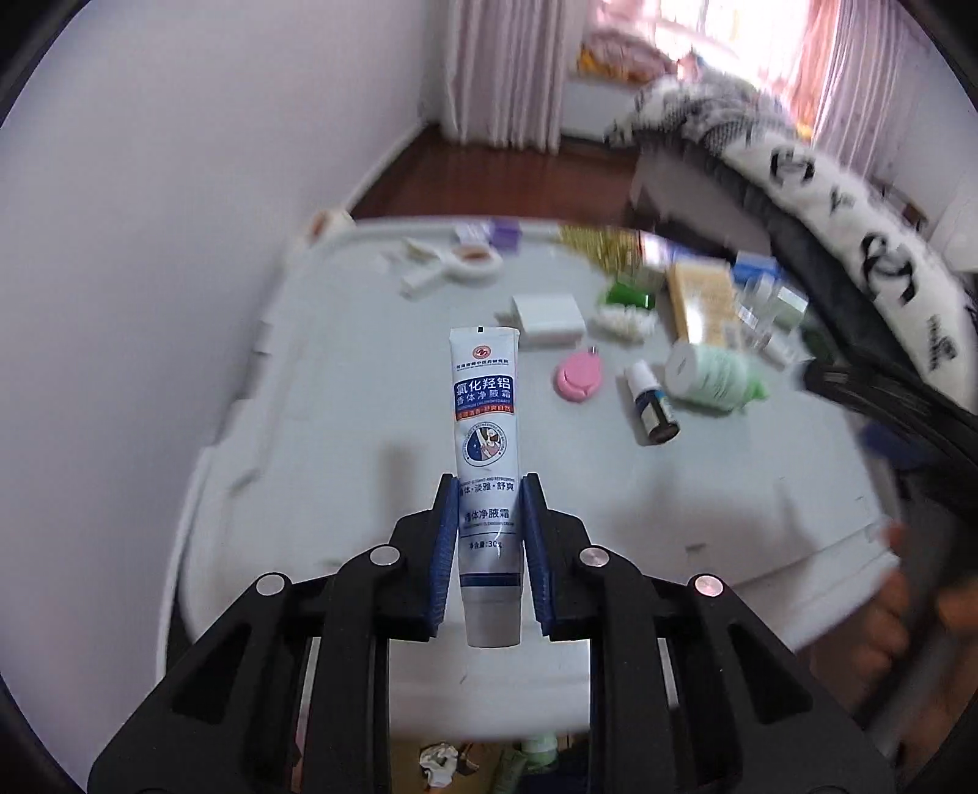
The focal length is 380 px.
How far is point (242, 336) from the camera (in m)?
0.567
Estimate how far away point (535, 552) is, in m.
0.085
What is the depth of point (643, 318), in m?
0.319
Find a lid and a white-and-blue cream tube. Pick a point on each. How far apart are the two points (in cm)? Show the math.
Lid: pixel (640, 376), depth ≈ 27.7 cm
White-and-blue cream tube: pixel (483, 354), depth ≈ 11.8 cm
Difference across the image ≈ 11.9 cm
Depth difference = 27.7 − 11.8 = 15.9 cm
Distance = √(difference across the image² + depth difference²) = √(11.9² + 15.9²) = 19.9 cm
